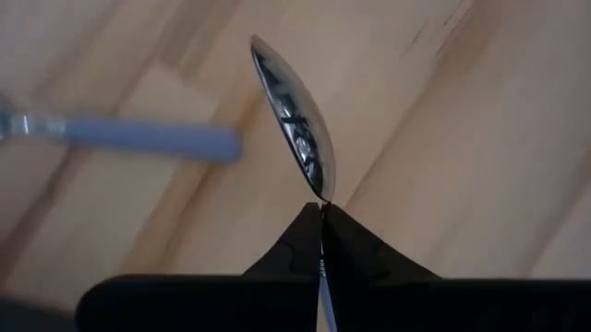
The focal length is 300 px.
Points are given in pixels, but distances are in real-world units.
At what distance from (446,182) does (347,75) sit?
88 mm

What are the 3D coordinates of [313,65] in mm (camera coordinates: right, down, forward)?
(9, -56, 160)

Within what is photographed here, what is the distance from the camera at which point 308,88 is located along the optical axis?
0.160 metres

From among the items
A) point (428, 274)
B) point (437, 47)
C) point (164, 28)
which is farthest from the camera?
point (437, 47)

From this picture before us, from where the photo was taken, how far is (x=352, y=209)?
0.173 meters

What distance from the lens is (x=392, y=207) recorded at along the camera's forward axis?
0.580 feet

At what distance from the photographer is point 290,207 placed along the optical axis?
16.7 cm

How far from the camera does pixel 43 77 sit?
14.0 centimetres

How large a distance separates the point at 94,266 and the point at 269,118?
119 millimetres

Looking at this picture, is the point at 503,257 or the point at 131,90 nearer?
the point at 131,90

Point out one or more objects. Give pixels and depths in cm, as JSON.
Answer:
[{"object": "shiny bowl", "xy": [294, 130], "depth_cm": 8.8}]

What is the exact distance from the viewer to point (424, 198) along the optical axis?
0.589ft

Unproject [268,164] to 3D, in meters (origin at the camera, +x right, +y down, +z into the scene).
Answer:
(-0.016, -0.002, 0.162)

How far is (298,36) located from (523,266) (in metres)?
0.206

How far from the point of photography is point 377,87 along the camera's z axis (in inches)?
6.56

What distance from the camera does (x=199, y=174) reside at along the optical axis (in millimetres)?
157

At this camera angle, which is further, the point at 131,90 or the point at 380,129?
the point at 380,129

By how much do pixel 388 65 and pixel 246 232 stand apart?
12.2cm
